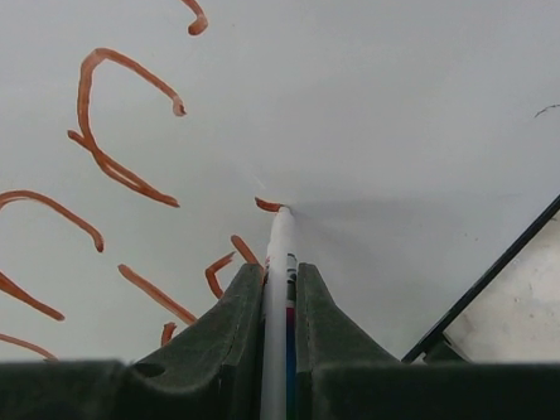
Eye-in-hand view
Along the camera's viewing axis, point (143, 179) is 6.9 inches out.
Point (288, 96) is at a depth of 6.8 inches.
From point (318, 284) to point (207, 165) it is 2.8 inches.
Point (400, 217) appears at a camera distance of 8.0 inches.
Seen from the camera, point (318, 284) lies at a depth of 5.1 inches.
